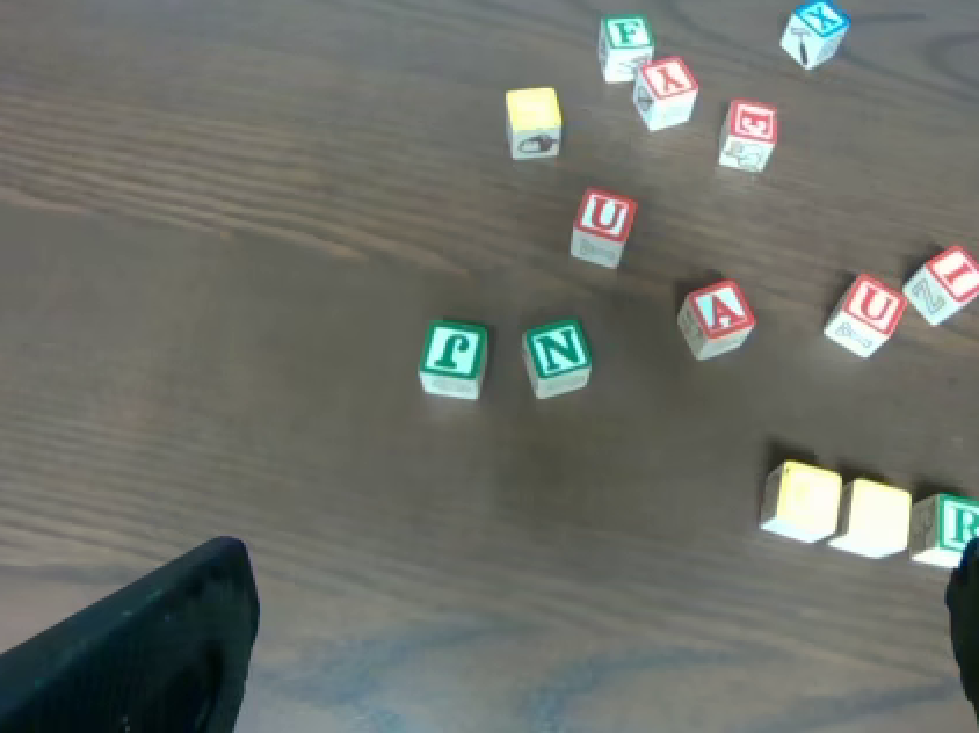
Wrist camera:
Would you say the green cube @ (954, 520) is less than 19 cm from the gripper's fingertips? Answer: No.
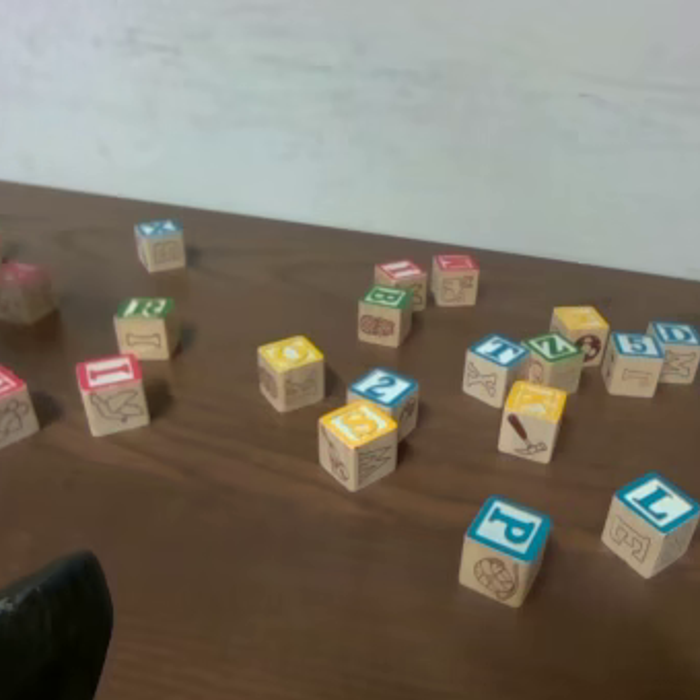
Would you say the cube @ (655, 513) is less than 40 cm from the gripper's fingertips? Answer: Yes.
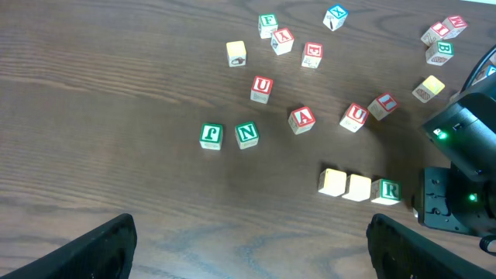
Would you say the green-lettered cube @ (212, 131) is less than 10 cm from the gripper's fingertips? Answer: No.
